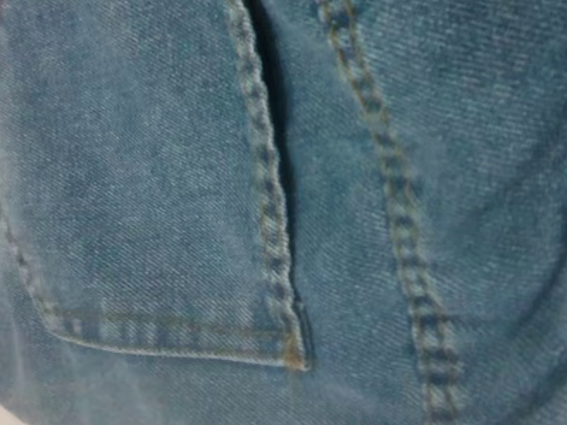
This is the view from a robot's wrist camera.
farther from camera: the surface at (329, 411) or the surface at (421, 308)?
the surface at (329, 411)
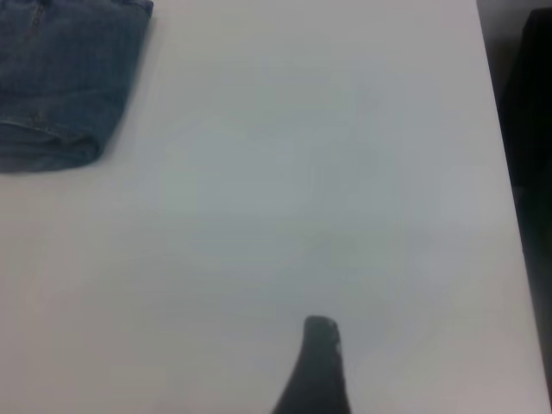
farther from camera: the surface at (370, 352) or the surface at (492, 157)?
the surface at (492, 157)
